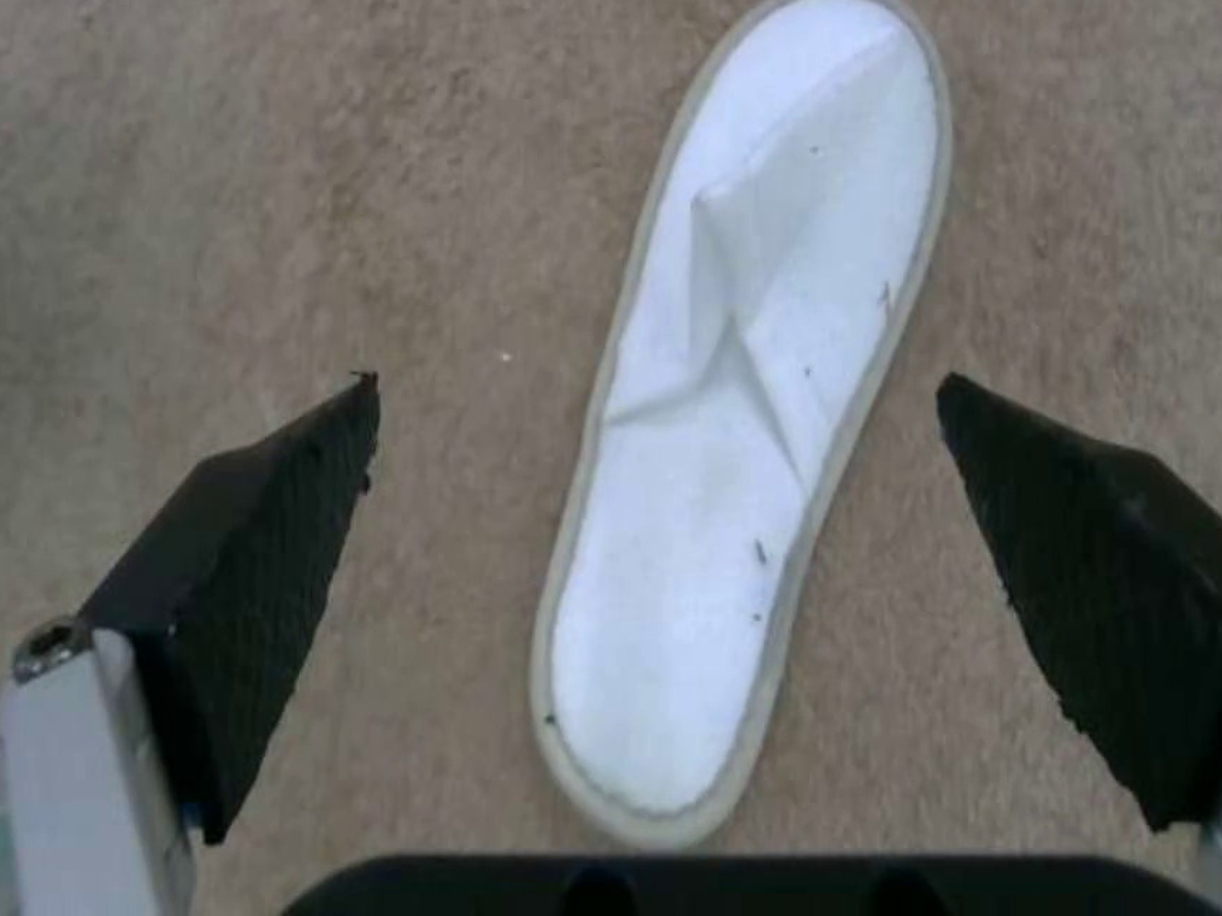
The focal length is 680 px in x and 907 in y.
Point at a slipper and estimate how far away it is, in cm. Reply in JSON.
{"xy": [747, 421], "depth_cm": 24.1}
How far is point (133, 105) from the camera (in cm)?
32.5
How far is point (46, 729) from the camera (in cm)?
6.1
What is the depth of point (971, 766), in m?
0.229
